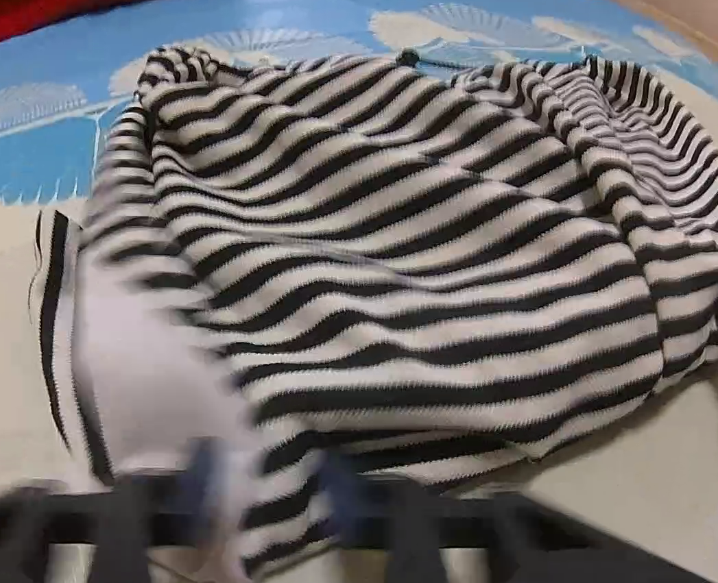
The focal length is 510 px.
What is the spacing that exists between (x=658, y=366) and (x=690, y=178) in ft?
0.70

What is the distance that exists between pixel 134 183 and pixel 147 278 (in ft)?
0.20

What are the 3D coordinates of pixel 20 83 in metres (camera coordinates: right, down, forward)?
(-0.375, -0.252, 0.460)

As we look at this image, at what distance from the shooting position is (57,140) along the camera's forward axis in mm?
357

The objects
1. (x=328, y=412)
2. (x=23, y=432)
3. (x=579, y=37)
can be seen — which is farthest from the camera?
(x=579, y=37)

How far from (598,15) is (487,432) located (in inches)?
40.49

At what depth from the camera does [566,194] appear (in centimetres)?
22.7

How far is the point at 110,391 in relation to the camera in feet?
0.48

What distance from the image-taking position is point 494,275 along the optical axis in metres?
0.20

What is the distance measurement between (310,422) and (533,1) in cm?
96.7

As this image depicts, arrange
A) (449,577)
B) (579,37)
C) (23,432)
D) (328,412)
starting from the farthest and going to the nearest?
(579,37) > (23,432) > (328,412) > (449,577)

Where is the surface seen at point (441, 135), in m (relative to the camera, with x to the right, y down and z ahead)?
(0.044, -0.080, 0.254)

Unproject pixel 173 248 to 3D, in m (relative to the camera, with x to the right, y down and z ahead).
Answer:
(-0.071, -0.017, 0.189)

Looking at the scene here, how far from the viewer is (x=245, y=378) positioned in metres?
0.15

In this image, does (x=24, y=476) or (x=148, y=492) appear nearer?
(x=148, y=492)

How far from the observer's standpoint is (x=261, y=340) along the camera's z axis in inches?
6.86

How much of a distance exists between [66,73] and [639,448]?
613 mm

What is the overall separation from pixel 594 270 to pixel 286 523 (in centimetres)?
15.0

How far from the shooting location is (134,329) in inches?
6.25

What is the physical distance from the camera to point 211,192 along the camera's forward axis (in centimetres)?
22.1

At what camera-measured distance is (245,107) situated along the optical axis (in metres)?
0.24

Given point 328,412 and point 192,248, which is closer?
point 328,412

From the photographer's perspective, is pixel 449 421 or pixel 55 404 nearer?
pixel 449 421
